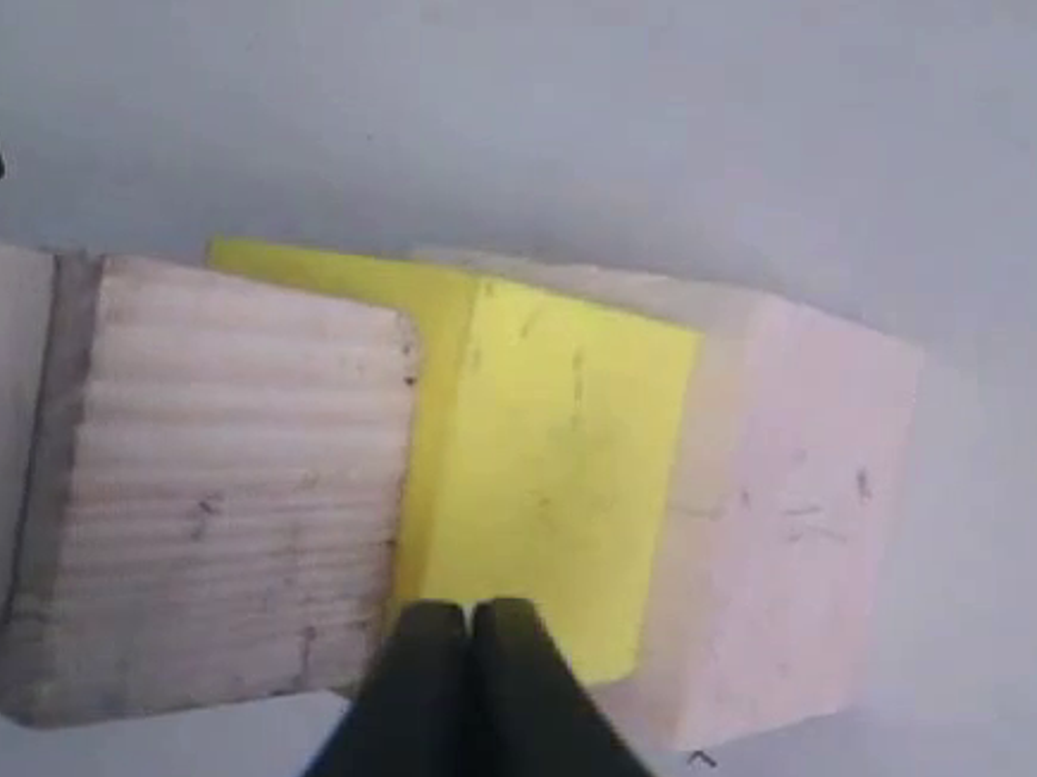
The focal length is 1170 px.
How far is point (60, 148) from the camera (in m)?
0.50
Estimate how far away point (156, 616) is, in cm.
13.1
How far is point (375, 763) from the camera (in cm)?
8.6
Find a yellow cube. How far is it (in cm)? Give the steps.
Location: (549, 401)
Edge pixels: (395, 600), (459, 270)
Apparent size = sqrt((459 - 395)^2 + (600 - 270)^2) = 336 px
Real size ≈ 4.5 cm
Distance = focal length * real size / apparent size = 1170 * 4.5 / 336 = 15.7 cm
